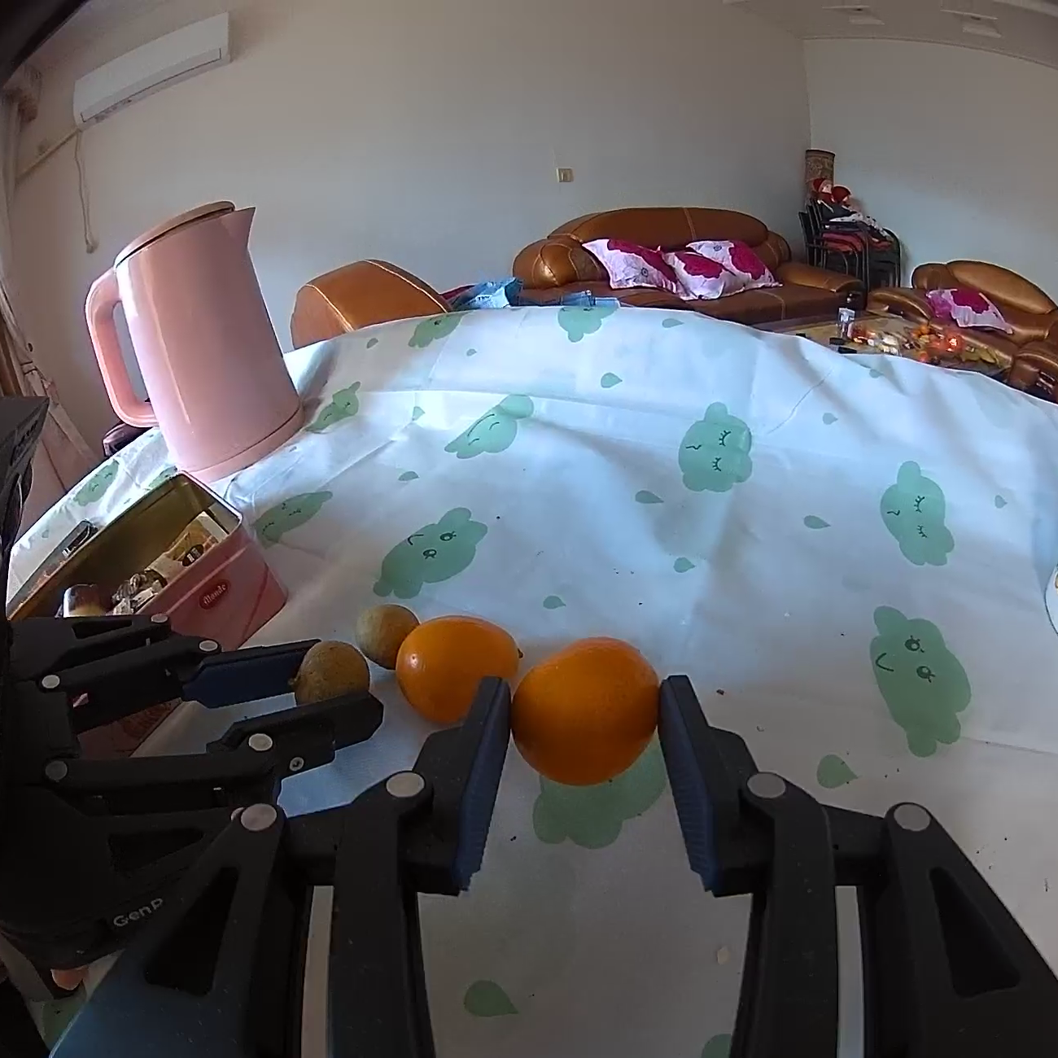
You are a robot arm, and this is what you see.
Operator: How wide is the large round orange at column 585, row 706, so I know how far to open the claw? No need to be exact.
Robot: Best guess: 4 cm.
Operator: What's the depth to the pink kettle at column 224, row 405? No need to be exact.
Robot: Maybe 31 cm.
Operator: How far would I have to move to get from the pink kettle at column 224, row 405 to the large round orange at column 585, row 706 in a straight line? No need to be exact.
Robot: The distance is about 39 cm.
